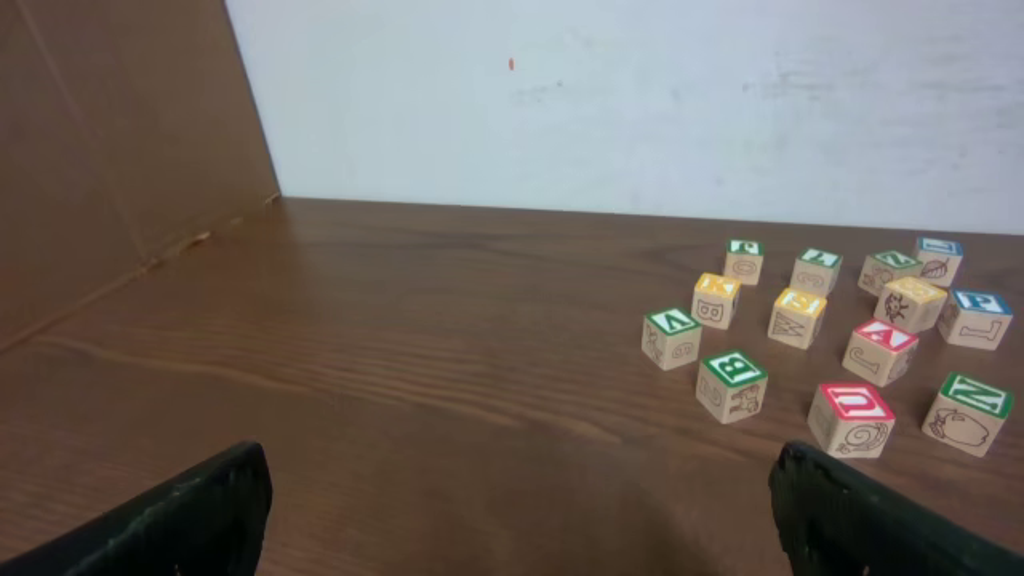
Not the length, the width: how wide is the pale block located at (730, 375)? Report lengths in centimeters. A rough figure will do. 5 cm
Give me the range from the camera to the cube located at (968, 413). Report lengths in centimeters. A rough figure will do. 29 cm
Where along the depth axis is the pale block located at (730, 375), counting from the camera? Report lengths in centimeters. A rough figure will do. 32 cm
